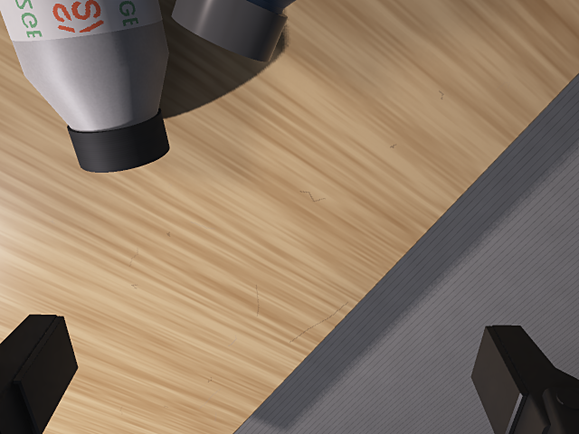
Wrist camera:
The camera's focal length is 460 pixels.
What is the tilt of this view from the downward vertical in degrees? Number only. 29
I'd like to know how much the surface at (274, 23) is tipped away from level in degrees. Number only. 51
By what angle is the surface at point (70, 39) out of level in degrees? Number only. 4
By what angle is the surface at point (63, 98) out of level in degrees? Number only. 31
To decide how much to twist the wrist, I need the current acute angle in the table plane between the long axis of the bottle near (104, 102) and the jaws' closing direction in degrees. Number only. 84
